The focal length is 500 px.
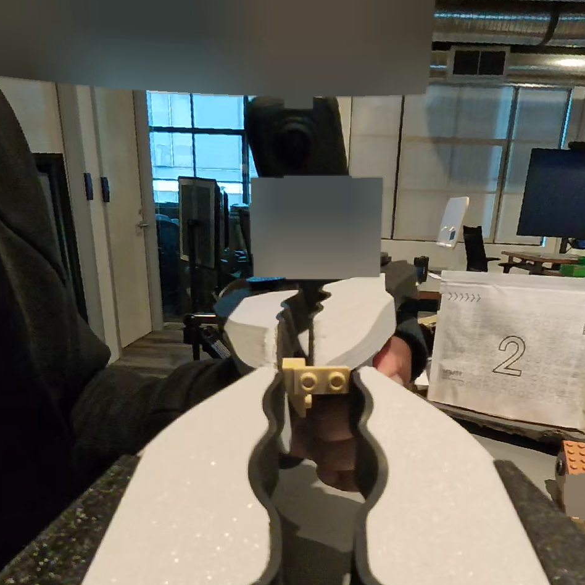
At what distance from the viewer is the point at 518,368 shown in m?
0.480

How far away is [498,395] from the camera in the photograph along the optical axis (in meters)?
0.484

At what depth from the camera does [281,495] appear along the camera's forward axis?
0.335m

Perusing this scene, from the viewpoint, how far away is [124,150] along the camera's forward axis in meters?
4.150

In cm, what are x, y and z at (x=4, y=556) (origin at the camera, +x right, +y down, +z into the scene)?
(-14.2, 13.1, 22.7)

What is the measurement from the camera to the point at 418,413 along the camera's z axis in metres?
0.103

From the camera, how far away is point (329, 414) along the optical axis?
0.724 feet

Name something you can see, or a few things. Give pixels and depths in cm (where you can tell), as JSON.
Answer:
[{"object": "white bag", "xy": [520, 350], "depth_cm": 48.3}, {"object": "tan two-stud plate", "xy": [323, 381], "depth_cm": 13.9}, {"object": "small orange-and-tan build", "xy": [581, 485]}]

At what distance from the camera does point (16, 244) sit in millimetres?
320

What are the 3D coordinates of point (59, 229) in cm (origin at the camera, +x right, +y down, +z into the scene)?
(-35.4, -7.7, 83.1)

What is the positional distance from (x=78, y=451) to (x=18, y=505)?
8.8 centimetres

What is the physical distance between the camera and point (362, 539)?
0.070 m
